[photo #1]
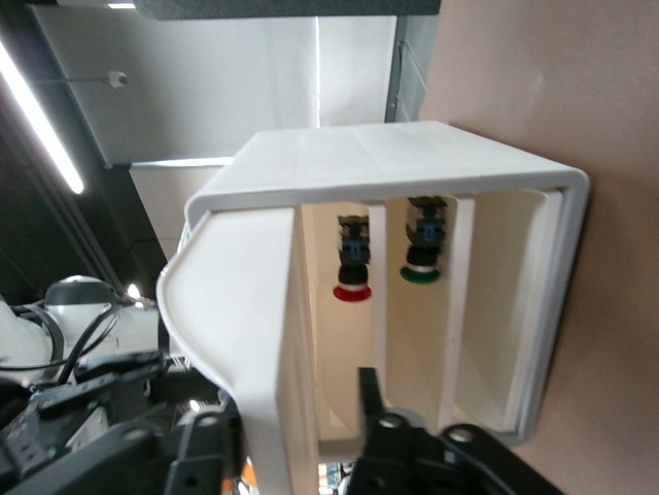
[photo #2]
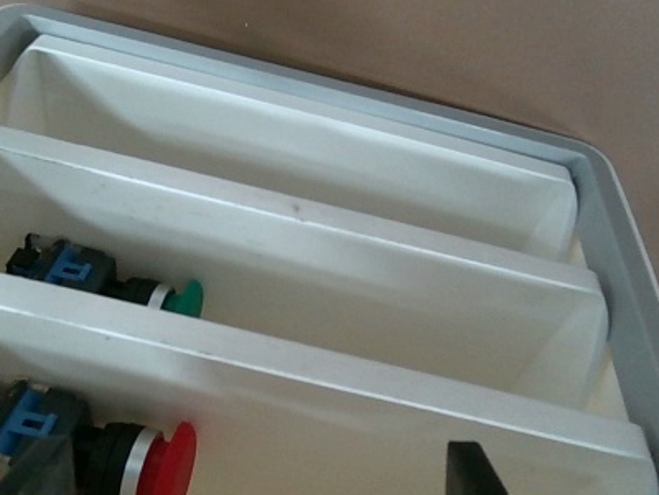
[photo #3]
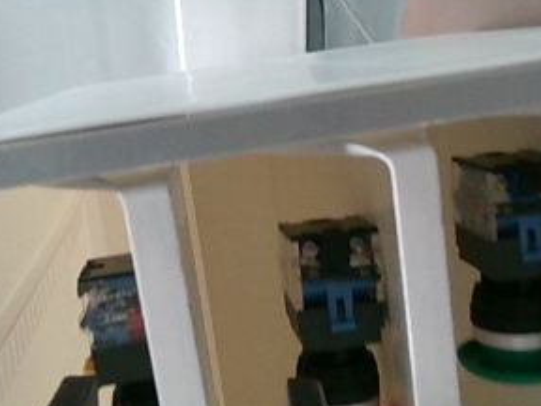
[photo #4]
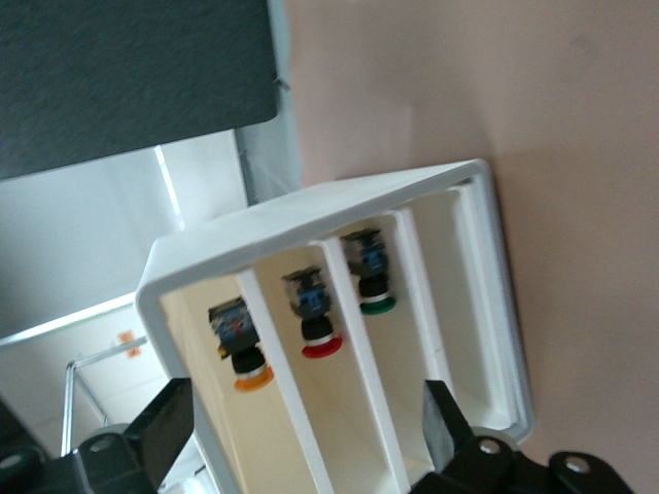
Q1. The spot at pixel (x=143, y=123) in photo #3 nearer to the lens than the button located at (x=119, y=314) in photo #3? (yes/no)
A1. yes

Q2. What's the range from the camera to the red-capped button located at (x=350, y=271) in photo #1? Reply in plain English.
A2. Close to 37.4 cm.

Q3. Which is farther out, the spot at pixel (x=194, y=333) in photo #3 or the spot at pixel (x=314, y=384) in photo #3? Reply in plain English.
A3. That's the spot at pixel (x=194, y=333) in photo #3.

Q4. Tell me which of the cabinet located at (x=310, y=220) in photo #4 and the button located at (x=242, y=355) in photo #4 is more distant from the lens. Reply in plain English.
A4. The more distant is the button.

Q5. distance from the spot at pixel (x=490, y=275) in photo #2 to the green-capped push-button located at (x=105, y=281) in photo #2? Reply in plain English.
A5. Best guess: 15.2 cm.

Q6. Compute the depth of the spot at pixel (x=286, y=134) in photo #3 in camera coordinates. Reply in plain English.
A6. The camera is 16.9 cm from the spot at pixel (x=286, y=134) in photo #3.

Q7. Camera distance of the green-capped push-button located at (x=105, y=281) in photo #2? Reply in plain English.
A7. Approximately 25.9 cm.

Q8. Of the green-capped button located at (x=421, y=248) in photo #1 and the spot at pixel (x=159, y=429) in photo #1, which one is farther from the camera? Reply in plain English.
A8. The green-capped button located at (x=421, y=248) in photo #1 is farther.

